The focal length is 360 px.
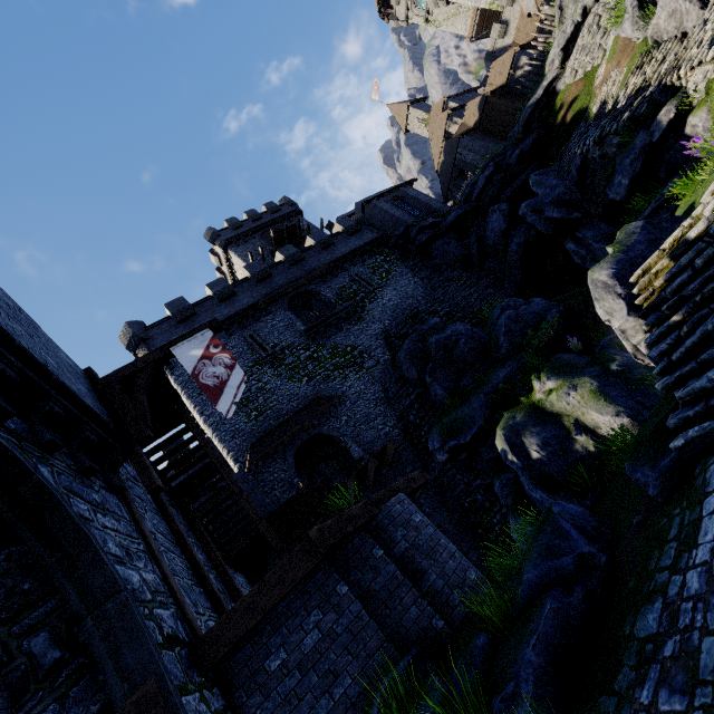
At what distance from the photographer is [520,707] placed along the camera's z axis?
4117 millimetres

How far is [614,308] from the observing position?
7.44m

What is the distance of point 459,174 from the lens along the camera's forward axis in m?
37.9

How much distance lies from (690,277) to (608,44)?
24.2 metres

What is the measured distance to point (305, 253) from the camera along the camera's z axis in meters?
28.2

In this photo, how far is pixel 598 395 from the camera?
9945 millimetres

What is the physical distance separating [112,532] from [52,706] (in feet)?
7.43

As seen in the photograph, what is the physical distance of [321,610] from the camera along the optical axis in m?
6.13

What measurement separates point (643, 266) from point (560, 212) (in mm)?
15450

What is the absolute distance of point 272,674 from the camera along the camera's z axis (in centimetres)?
562

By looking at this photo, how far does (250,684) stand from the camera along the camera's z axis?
5539 mm

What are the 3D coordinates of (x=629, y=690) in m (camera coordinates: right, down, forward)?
(2.72, 3.32, 3.55)

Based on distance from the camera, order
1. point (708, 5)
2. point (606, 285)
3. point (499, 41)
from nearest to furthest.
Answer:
point (606, 285) < point (708, 5) < point (499, 41)

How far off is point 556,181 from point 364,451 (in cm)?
1829

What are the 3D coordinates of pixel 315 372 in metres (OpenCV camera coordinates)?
(-2.54, 0.91, 21.67)

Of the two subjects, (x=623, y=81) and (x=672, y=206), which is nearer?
(x=672, y=206)

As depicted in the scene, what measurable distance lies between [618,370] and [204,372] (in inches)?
468

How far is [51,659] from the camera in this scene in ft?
12.4

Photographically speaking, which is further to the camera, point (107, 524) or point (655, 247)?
point (655, 247)

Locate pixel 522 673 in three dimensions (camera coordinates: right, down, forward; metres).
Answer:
(2.01, 3.84, 4.33)

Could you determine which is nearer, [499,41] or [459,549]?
[459,549]

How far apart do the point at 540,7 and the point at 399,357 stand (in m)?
34.4

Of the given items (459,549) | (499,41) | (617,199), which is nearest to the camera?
(459,549)
